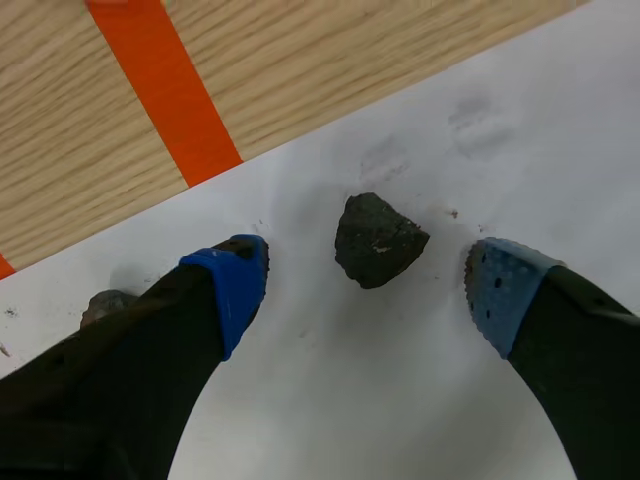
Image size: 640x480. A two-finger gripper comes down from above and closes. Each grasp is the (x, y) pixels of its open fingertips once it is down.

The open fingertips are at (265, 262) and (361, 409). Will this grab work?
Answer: No

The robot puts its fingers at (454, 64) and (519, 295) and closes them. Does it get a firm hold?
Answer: No

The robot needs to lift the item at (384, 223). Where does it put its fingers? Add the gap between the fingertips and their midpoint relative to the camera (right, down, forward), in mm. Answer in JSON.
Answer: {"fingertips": [[324, 141], [422, 303]], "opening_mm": 59, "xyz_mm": [16, -6, 116]}

